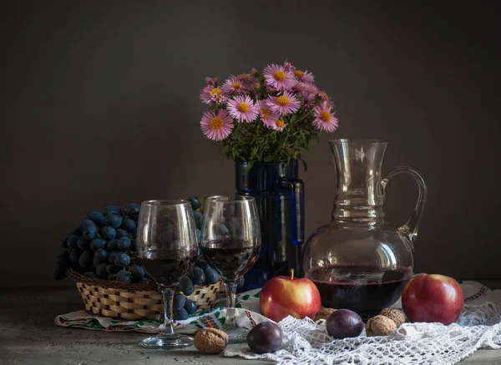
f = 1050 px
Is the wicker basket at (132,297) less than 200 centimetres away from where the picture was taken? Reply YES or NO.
YES.
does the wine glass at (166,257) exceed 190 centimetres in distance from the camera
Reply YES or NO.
NO.
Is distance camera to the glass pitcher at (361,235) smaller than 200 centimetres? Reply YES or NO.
YES.
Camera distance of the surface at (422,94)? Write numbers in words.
One hundred sixty-four centimetres.
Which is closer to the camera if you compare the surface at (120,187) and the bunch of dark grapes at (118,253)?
The bunch of dark grapes at (118,253).
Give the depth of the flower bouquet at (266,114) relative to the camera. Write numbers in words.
One hundred forty-four centimetres.
